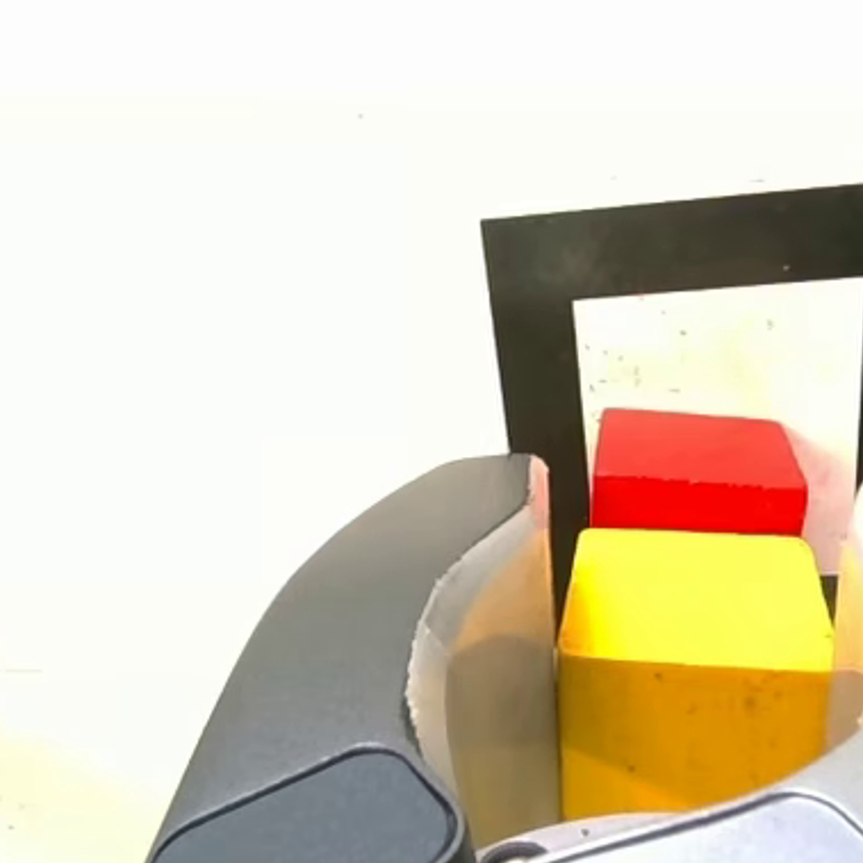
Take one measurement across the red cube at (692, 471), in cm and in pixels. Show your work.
Physical size ≈ 4.0 cm
Edge pixels: (594, 467), (804, 476)
Size in the image = √((804 - 594)² + (476 - 467)²) = 210 px
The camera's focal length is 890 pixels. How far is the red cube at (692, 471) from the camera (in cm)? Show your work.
Depth = focal length · physical size / size in the image = 890 · 4.0 / 210 = 17.0 cm
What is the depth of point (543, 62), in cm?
17.2
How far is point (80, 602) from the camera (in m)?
0.24
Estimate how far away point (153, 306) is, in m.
0.20
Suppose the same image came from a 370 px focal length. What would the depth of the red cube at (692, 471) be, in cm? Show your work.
Depth = focal length · physical size / size in the image = 370 · 4.0 / 210 = 7.0 cm
